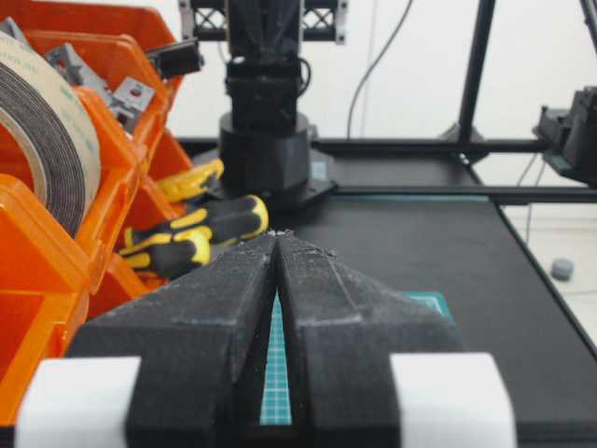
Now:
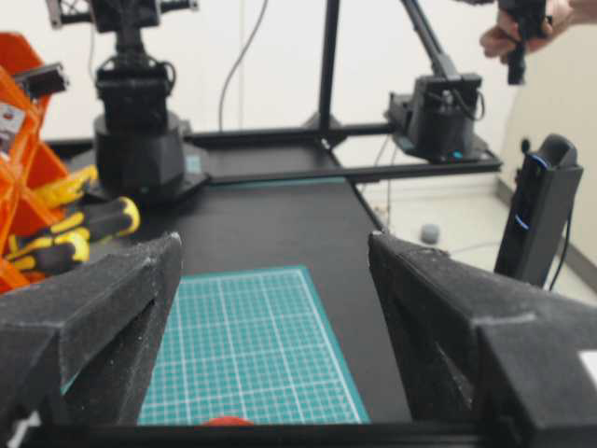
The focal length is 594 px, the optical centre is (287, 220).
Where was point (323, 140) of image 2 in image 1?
[461, 155]
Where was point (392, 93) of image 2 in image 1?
[544, 107]
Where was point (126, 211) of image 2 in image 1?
[254, 210]
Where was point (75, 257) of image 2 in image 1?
[194, 258]
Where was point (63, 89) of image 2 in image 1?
[198, 68]
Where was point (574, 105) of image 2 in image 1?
out of view
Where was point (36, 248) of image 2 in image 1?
[153, 245]
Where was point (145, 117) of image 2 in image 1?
[274, 116]
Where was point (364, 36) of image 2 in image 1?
[502, 51]
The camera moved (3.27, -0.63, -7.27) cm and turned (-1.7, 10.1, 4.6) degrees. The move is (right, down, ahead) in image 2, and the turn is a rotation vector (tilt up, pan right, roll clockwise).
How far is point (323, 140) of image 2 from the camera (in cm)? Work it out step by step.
In image 1: (461, 155)
Lens distortion: small
Corrected for the turn = (461, 155) rotated by (1.7, -10.1, -4.6) degrees = (346, 130)
Shift in x = 346 - 323 = 23 px
Pixels from centre = 346 - 287 = 59 px
Depth = (focal length × move right - pixels from centre × move ahead) / shift = (594 × 3.27 - 59 × (-7.27)) / 23 = (1942.38 - (-428.93)) / 23 = 2371.31 / 23 = 103.1 cm
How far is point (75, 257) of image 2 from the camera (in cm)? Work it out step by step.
In image 1: (194, 258)
Lens distortion: small
Corrected for the turn = (194, 258) rotated by (1.7, -10.1, -4.6) degrees = (86, 254)
Shift in x = 86 - 75 = 11 px
Pixels from centre = 86 - 287 = -201 px
Depth = (focal length × move right - pixels from centre × move ahead) / shift = (594 × 3.27 - (-201) × (-7.27)) / 11 = (1942.38 - 1461.27) / 11 = 481.11 / 11 = 43.7 cm
